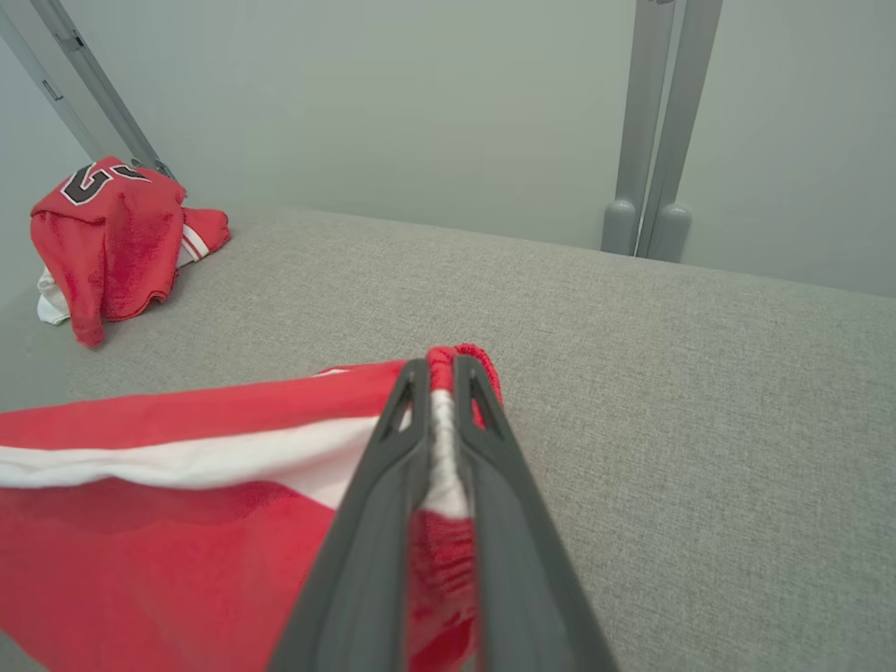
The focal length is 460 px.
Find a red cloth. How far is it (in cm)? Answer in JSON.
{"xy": [111, 217], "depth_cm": 39.8}
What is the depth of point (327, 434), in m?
0.126
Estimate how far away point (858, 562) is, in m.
0.199
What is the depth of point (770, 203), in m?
0.522
